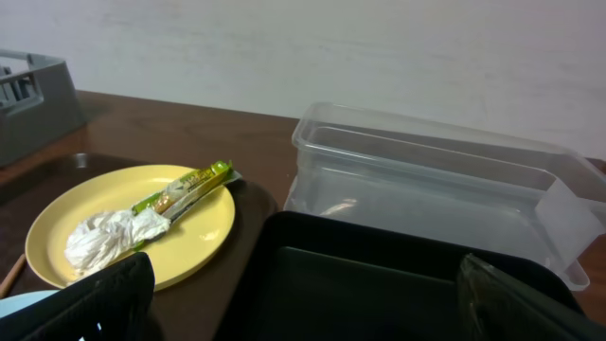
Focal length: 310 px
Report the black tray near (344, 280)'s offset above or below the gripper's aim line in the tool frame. Down by 14.8 cm
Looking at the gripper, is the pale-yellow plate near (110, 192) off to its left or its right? left
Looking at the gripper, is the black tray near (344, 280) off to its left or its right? right
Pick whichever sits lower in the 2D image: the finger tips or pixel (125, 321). Pixel (125, 321)
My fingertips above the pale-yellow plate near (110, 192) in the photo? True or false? False
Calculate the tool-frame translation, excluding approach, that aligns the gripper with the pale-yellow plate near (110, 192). Left by 22.0 cm; down by 9.9 cm
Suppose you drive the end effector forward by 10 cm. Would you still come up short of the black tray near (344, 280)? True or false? True
